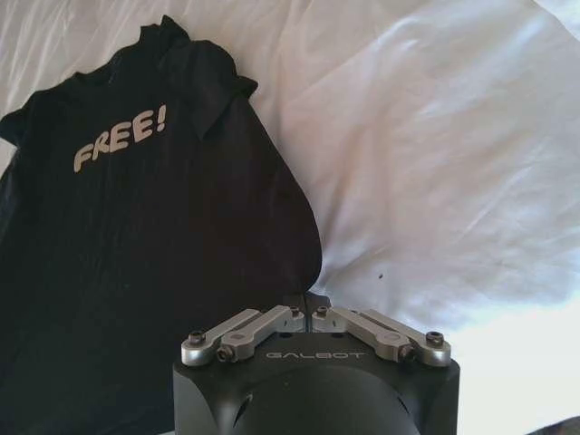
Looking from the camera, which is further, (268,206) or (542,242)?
(268,206)

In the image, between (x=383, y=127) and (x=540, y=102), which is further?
(x=383, y=127)

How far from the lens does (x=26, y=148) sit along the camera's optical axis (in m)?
0.563

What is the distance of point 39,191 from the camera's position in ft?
1.773

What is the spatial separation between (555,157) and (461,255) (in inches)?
3.47

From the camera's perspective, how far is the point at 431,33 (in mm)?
341

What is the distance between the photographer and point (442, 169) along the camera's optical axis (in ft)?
0.936

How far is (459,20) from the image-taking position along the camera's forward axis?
334 mm

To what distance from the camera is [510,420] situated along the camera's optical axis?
0.714 feet

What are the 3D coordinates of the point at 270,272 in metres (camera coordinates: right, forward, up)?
(-0.014, 0.324, -0.048)

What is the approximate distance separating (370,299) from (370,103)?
187mm

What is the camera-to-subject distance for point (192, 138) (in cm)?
39.1

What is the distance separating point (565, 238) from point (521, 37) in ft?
0.606

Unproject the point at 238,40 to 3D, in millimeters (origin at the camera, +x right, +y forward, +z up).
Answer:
(-65, 487, 248)

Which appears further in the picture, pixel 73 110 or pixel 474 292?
pixel 73 110

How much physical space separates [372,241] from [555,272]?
0.123 metres

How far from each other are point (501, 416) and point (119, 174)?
0.413 m

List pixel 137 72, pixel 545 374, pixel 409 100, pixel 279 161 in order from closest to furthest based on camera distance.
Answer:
pixel 545 374 < pixel 409 100 < pixel 279 161 < pixel 137 72

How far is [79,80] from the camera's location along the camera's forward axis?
1.963ft

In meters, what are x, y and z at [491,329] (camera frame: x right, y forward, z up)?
(0.134, 0.229, -0.071)

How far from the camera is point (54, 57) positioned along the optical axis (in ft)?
2.393

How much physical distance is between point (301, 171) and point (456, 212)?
14.8 centimetres

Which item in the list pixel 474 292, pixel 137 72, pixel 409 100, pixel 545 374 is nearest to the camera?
pixel 545 374
